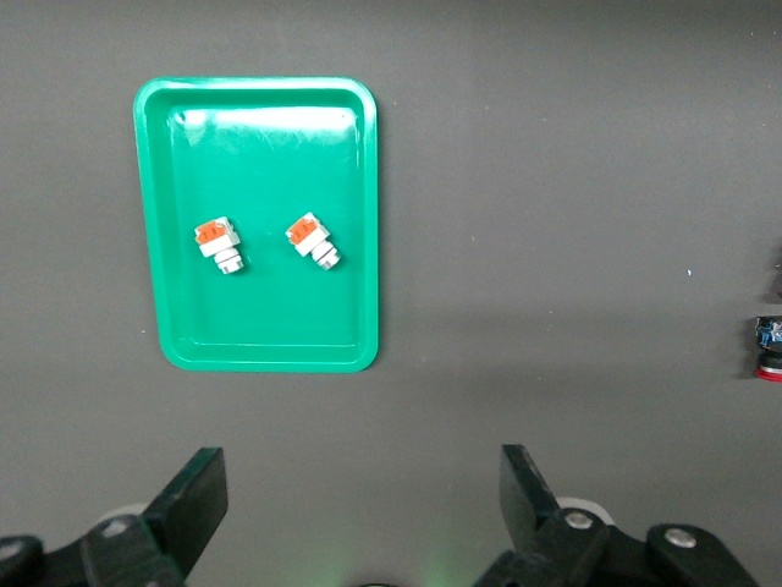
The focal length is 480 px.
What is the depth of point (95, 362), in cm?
60.7
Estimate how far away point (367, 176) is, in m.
0.518
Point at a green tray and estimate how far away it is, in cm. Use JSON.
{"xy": [259, 152], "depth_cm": 54.1}
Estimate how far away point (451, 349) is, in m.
0.592
